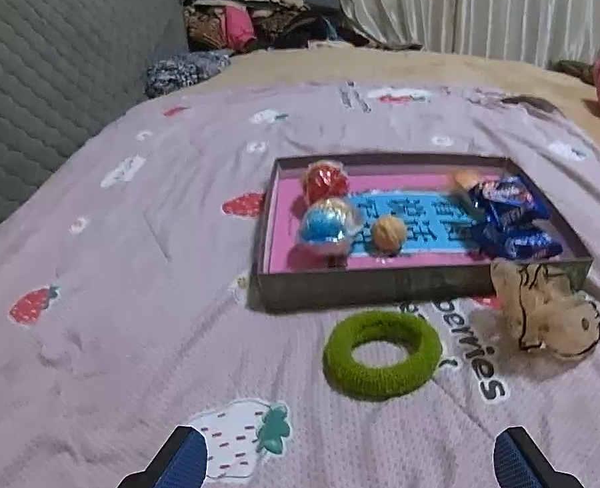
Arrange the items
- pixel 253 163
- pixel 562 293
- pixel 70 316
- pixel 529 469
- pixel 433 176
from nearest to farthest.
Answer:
1. pixel 529 469
2. pixel 562 293
3. pixel 70 316
4. pixel 433 176
5. pixel 253 163

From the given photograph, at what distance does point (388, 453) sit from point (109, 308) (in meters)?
0.259

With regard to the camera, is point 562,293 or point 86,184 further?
point 86,184

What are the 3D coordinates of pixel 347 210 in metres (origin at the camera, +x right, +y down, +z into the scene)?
(0.041, -0.030, 0.362)

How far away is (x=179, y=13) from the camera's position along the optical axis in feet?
5.001

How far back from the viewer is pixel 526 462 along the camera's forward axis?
0.261 feet

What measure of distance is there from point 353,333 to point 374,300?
0.192ft

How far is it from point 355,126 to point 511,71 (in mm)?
1006

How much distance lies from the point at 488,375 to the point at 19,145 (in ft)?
2.702

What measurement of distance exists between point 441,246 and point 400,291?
8.5cm

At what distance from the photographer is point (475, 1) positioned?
86.87 inches

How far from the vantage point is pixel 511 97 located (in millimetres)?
793

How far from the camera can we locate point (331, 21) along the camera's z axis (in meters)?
2.036

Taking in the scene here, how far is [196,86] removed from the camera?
1.165 metres

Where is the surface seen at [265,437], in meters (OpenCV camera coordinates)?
(-0.023, 0.114, 0.225)

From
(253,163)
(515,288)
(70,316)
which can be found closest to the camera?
(515,288)

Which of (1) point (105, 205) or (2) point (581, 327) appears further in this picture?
(1) point (105, 205)

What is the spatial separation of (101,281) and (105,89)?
2.646 feet

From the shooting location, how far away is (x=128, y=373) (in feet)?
0.894

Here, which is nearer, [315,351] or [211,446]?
[211,446]

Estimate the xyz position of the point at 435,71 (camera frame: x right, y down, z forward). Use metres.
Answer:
(0.388, -0.545, 1.138)

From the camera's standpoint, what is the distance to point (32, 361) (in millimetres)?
284

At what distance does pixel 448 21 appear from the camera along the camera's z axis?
7.559ft
